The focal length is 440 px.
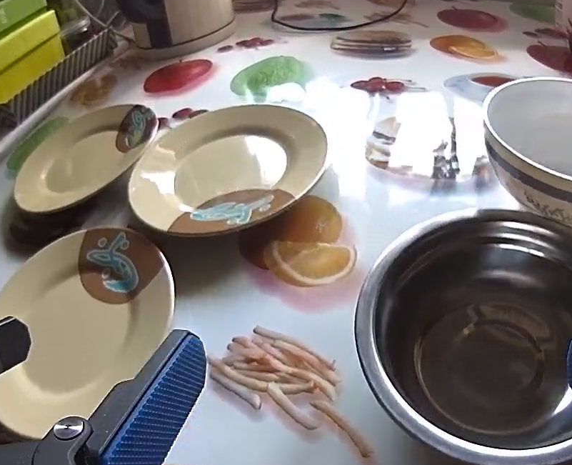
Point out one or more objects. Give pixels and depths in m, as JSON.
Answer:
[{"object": "steel bowl", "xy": [499, 336], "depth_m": 0.189}]

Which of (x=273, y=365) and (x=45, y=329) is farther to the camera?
(x=45, y=329)

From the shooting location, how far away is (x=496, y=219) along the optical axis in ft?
0.646

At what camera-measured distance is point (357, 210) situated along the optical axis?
27.5cm

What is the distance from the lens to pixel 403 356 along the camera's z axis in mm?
183

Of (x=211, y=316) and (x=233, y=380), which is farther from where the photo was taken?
(x=211, y=316)

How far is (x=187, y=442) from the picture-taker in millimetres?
189

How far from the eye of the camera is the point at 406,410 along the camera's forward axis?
14.3 centimetres

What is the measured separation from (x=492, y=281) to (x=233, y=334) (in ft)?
0.446

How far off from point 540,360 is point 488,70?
0.321 m

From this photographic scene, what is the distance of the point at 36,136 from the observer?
1.446 ft

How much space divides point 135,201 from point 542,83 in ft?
0.912

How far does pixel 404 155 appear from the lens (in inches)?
12.10

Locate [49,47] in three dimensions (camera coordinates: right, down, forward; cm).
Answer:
(-36.4, -25.6, 54.0)

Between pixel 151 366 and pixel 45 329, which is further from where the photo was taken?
pixel 45 329

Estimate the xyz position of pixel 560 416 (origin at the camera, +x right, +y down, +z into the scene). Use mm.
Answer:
(114, 84, 152)

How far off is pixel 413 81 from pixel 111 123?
0.966 ft

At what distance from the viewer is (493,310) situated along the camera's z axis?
0.645 ft
